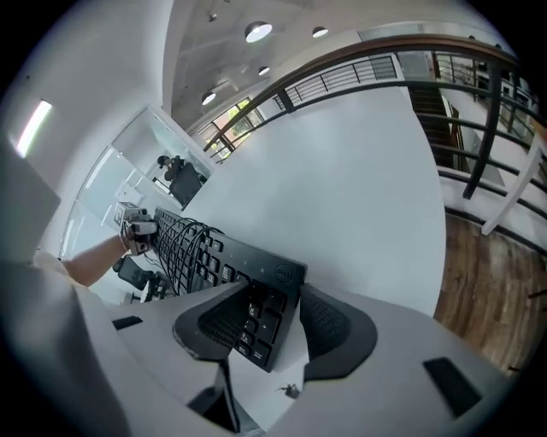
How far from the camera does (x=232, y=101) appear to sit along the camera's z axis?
146.68 inches

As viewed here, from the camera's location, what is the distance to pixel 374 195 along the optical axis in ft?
0.428

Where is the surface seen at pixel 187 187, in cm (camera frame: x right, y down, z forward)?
(-89.4, -32.5, 115.4)

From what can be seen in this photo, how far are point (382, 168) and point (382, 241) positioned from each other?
110mm

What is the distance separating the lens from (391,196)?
11.7 cm

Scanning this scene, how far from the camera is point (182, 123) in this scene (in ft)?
9.738

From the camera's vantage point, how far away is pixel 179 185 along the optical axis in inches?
45.11

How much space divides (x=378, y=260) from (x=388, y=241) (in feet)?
0.072

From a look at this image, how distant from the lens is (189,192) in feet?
3.870

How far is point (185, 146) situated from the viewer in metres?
1.787

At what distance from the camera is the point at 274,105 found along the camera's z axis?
5.303m

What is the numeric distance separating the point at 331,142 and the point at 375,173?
14.4 cm

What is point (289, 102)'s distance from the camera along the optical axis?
75.9 cm

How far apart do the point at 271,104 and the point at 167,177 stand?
671.4 cm

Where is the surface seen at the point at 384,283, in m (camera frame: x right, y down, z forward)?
(0.089, 0.053, 0.081)

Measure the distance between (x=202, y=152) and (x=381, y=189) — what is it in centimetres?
257.6

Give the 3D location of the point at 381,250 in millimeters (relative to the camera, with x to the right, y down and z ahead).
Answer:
(96, 29, 97)
